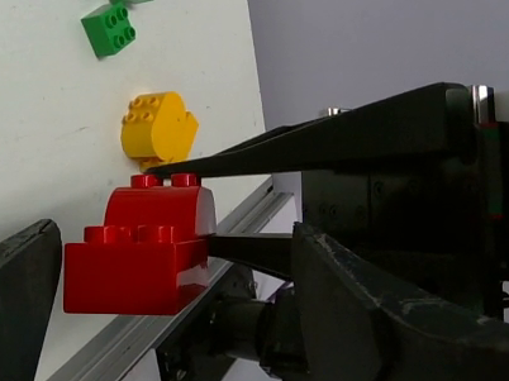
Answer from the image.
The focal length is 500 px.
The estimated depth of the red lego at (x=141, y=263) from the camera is 14.8 centimetres.
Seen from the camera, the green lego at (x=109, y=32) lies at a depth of 37.3 centimetres.
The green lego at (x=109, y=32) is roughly 3.4 centimetres across.
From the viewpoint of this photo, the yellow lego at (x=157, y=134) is 40.7 centimetres away.
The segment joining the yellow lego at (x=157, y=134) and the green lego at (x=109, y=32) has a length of 8.8 centimetres.
